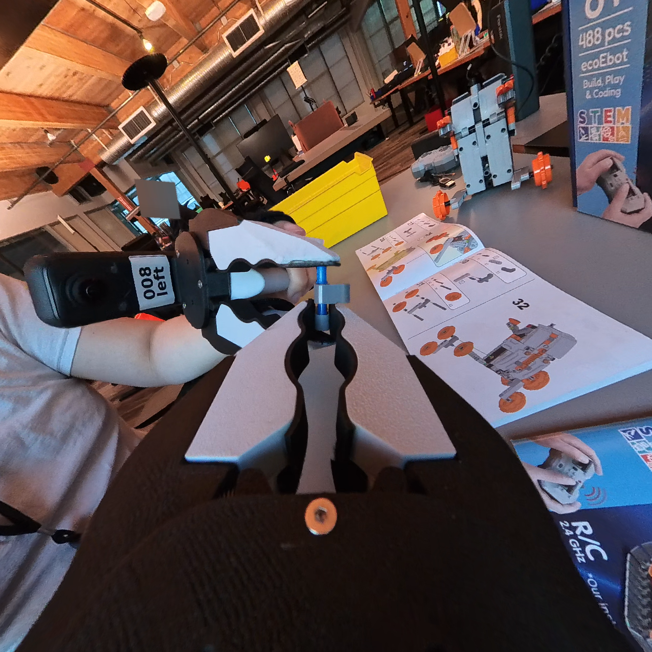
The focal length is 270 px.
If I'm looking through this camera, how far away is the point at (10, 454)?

Approx. 29.1 centimetres.

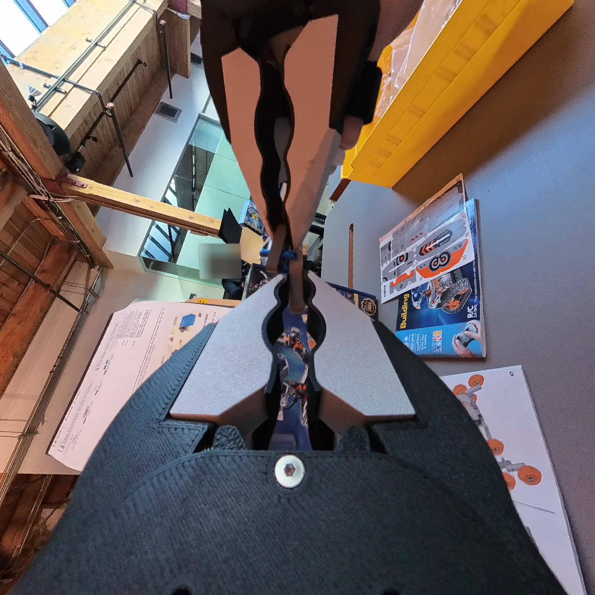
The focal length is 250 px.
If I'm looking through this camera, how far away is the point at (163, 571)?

Approx. 3.9 centimetres.

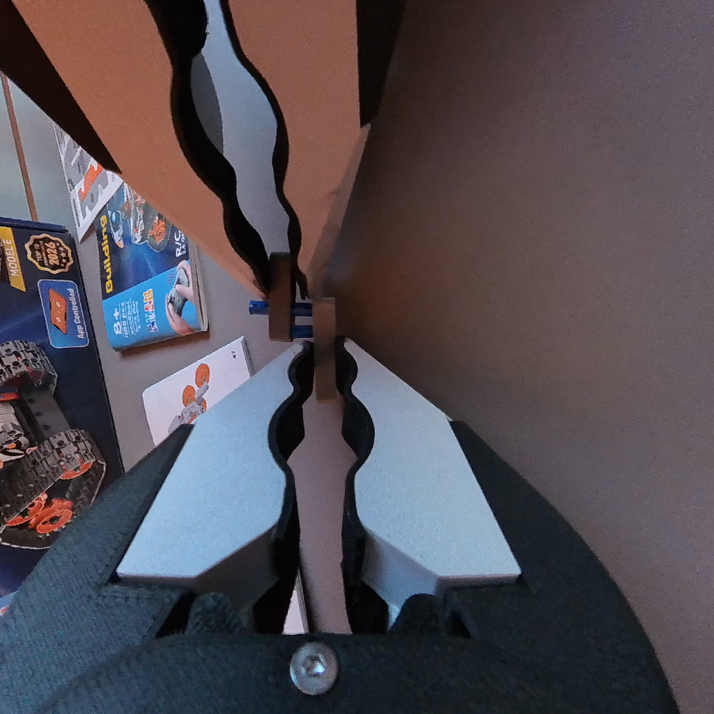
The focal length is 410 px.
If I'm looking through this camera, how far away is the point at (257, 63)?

Approx. 8.9 centimetres.

